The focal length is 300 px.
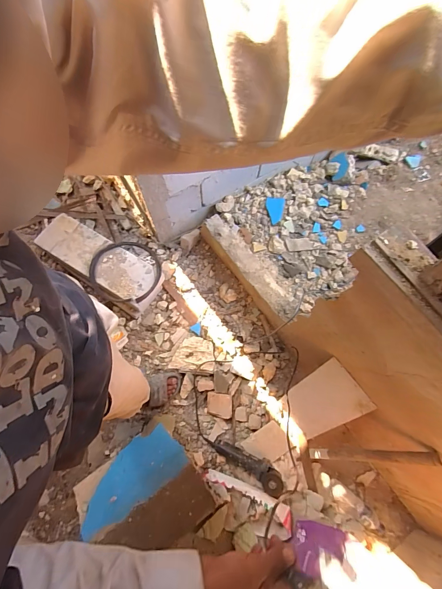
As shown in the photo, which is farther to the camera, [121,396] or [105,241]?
[105,241]

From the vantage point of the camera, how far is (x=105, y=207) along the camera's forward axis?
1.65m

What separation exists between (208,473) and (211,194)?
123.5 centimetres

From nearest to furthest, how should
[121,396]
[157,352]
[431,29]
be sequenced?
[431,29], [121,396], [157,352]

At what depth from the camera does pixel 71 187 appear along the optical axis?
1672 mm

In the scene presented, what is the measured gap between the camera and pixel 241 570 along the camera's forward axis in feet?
1.24

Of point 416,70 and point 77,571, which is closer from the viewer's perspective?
point 416,70

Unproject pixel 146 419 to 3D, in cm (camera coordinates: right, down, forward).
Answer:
(-32.6, 53.8, 132.7)

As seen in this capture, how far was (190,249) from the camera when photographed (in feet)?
5.21

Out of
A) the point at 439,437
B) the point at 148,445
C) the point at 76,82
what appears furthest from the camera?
the point at 148,445

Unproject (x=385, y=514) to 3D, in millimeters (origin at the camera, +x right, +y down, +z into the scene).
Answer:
(644, 862, 1243)

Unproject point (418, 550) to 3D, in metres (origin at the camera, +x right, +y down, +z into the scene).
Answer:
(0.699, 0.907, 1.131)

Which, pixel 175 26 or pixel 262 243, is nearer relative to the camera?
pixel 175 26

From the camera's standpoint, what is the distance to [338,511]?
1242mm

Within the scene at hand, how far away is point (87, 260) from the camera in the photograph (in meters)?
1.41

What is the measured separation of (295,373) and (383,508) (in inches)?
23.79

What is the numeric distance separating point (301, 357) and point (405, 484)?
21.59 inches

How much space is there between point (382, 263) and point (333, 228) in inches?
44.24

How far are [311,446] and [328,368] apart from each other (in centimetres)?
41.4

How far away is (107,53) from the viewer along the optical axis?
0.16 metres

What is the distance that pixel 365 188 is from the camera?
1.73 meters

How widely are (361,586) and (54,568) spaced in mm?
1019

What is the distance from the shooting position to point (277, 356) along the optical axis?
1.40m
